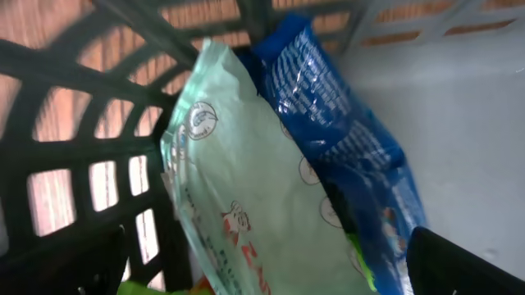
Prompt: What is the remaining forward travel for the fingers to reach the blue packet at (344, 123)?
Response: 2.7 cm from the fingertips.

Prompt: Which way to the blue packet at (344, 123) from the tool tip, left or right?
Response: Right, that's it.

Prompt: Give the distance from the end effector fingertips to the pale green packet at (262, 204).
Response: The pale green packet at (262, 204) is 1.4 cm away.

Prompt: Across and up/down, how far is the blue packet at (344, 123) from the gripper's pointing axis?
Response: Aligning the claw with the blue packet at (344, 123) in the end effector's frame takes 3.2 cm to the right and 3.5 cm up.

